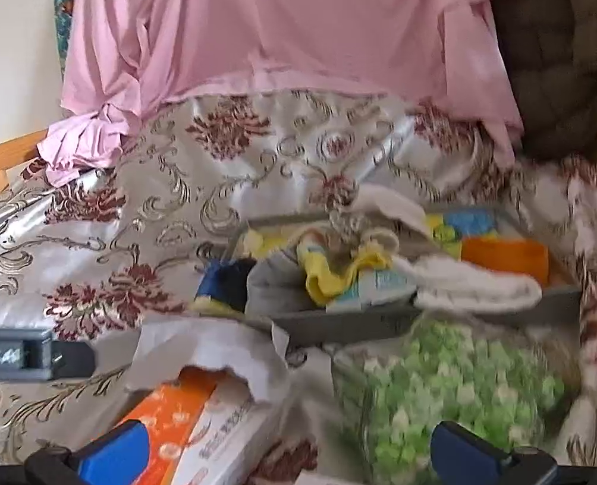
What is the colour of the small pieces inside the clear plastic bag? Green, mostly pale
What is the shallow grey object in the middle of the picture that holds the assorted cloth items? A tray
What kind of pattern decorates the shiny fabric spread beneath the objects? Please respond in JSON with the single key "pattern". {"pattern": "floral with scrolls"}
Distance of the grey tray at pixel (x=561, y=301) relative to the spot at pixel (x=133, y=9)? 118.5 centimetres
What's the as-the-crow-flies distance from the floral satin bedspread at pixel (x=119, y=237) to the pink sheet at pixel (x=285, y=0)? 73.0 centimetres
